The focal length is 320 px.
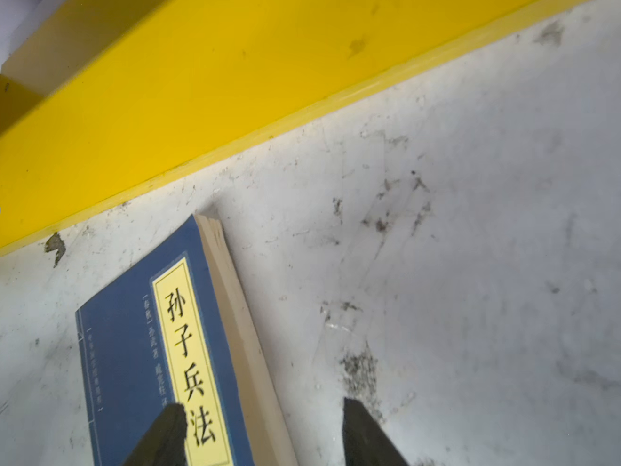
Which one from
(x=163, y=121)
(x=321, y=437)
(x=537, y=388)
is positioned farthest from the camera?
(x=163, y=121)

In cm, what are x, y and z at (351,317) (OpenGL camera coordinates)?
(1.7, -3.5, -14.3)

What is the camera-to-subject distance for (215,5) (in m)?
0.189

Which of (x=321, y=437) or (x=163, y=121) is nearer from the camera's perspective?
(x=321, y=437)

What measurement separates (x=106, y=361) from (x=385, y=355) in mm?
166

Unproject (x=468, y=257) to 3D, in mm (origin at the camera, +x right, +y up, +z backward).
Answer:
(58, -9, -132)

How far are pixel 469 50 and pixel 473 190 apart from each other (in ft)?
0.179

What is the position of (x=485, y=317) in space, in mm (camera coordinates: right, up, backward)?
(62, -29, -127)

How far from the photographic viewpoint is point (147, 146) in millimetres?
194

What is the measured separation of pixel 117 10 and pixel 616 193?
31.0 centimetres

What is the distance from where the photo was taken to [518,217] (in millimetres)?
129

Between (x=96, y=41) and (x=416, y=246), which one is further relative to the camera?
(x=96, y=41)

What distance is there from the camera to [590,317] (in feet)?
0.386

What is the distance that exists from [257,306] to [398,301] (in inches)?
2.63

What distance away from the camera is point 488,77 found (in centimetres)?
14.0

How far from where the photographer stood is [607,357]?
0.377 feet

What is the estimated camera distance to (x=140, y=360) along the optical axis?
165 mm

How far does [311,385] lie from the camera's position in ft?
0.473

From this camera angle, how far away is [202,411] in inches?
5.54

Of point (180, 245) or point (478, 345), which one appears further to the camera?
point (180, 245)

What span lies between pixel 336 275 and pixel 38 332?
254mm

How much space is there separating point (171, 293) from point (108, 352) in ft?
0.215

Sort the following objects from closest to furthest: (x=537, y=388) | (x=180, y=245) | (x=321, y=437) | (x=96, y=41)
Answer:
(x=537, y=388)
(x=321, y=437)
(x=180, y=245)
(x=96, y=41)
